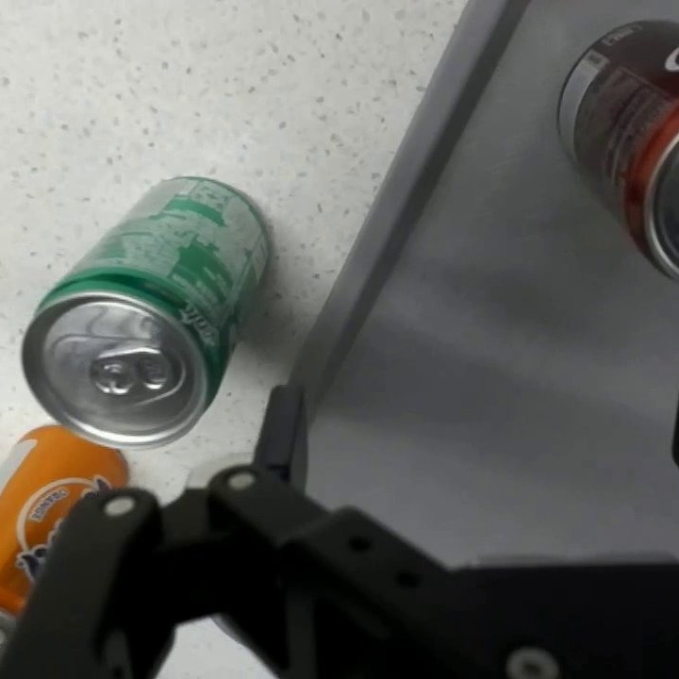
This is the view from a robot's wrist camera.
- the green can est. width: 0.05 metres.
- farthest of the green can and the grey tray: The grey tray.
